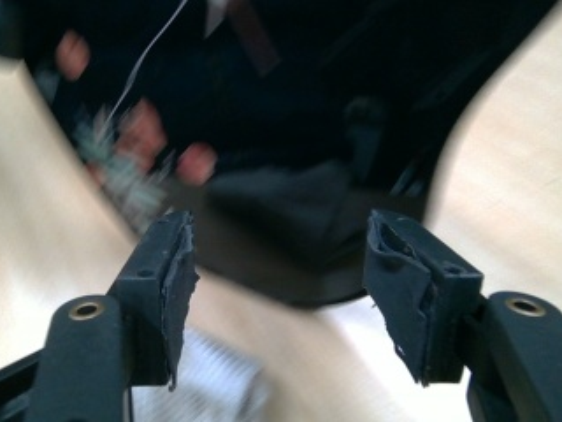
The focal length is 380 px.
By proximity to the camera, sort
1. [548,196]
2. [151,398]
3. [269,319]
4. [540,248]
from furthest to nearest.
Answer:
[548,196], [540,248], [269,319], [151,398]

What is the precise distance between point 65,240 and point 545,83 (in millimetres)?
384

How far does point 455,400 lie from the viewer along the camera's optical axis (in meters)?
0.180

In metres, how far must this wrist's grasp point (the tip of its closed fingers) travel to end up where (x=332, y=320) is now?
0.106

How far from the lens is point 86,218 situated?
242mm

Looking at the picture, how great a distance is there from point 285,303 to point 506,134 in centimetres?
20.9

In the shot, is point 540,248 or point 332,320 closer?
point 332,320

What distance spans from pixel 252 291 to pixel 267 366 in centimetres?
4.2

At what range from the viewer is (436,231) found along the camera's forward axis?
0.780 ft

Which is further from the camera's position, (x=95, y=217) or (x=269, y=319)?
(x=95, y=217)

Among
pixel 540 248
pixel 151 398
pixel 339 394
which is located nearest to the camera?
pixel 151 398

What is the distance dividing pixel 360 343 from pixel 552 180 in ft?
0.575

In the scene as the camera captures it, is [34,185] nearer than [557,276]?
No

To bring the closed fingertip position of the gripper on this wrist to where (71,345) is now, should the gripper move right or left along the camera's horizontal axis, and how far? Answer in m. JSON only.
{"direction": "left", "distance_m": 0.030}

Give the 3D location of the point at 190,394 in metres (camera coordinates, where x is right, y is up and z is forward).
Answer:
(-0.038, -0.076, 0.154)

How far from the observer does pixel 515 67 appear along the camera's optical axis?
344 millimetres

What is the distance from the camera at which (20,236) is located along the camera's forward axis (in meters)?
0.232

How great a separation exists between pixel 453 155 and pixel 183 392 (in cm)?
23.3

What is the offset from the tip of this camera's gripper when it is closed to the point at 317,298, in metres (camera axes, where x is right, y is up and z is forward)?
(0.020, -0.038, 0.096)

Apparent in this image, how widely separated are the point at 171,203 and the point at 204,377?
0.092m

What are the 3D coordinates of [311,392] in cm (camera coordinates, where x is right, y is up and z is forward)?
(1.4, -8.5, 18.0)

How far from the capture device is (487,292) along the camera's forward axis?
0.699 ft

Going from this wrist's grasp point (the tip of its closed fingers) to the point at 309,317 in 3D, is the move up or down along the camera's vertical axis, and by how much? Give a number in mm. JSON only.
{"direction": "down", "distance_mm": 47}

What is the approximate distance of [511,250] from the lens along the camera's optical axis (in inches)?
9.07

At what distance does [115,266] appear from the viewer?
22.0 cm

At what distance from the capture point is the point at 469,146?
284mm

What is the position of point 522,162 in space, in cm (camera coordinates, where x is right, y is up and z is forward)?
(16.3, 3.3, 27.4)
